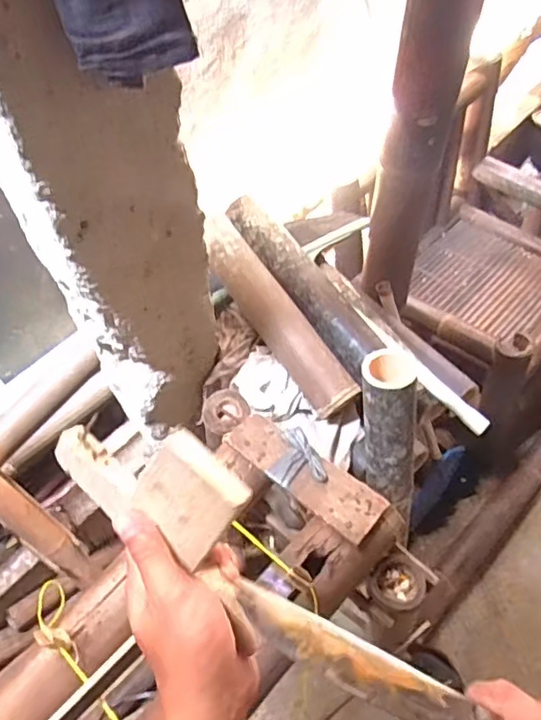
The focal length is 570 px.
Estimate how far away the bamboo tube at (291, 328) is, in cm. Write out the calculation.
Edges: (204, 223), (345, 407)
True span: about 35.6 cm
Span in the image = sqrt((345 - 204)^2 + (407 - 223)^2) = 232 px
Depth = focal length * true span / span in the image = 570 * 35.6 / 232 = 87.5 cm
